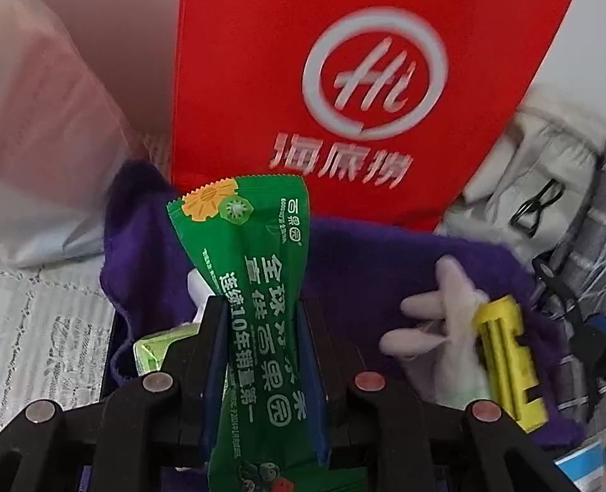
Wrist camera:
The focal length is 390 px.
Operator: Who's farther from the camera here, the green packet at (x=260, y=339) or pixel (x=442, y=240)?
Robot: Pixel (x=442, y=240)
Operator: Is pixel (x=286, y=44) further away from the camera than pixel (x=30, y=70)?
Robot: Yes
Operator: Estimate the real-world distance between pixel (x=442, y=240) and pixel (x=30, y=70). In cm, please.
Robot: ~32.2 cm
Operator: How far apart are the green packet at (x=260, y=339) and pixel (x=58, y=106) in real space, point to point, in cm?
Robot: ~15.9 cm
